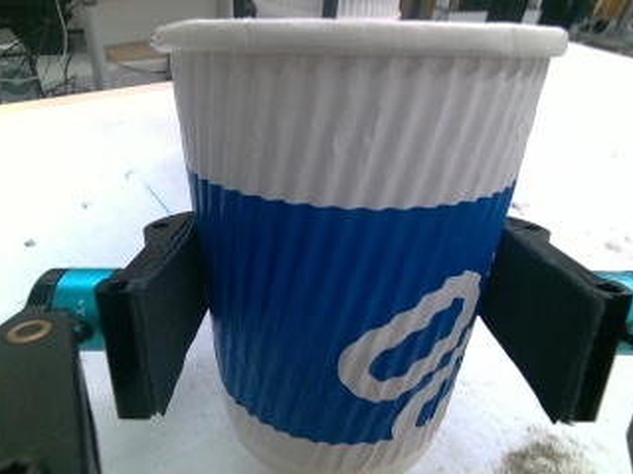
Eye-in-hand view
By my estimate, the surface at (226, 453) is 0.123 metres from the camera.
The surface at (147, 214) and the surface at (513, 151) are 0.181 metres apart.
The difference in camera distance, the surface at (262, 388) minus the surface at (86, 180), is -0.144 metres.
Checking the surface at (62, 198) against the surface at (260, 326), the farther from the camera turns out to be the surface at (62, 198).
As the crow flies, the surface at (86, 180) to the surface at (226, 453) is 0.170 metres.
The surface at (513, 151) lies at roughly 0.067 metres from the camera.
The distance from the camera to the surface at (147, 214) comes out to 0.208 metres.
